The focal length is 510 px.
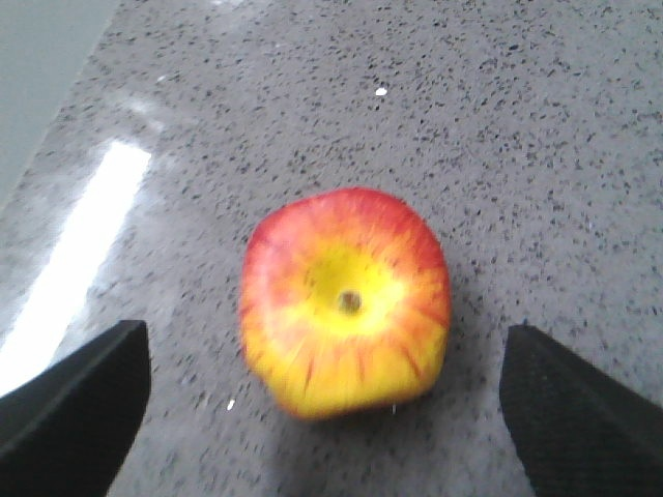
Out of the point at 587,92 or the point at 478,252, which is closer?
the point at 478,252

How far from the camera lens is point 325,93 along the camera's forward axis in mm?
235

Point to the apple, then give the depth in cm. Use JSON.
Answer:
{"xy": [346, 300], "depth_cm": 14.6}

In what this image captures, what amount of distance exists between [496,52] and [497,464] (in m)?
0.184

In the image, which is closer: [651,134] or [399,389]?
[399,389]

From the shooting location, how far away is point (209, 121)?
228mm

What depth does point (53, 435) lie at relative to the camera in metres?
0.080

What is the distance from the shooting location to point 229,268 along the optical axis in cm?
20.9

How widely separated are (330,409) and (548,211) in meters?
0.140

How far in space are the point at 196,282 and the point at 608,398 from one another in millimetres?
158

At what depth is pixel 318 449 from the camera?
0.621 ft

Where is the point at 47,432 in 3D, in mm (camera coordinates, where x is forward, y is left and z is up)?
(78, 43, -30)

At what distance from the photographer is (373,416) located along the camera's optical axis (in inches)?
7.57

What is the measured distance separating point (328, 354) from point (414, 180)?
10.8 centimetres

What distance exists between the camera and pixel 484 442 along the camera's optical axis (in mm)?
193

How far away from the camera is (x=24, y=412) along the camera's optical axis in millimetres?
80

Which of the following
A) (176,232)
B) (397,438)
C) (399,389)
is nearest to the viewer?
(399,389)

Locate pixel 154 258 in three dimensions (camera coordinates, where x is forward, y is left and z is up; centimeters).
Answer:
(20.8, 7.2, -1.1)
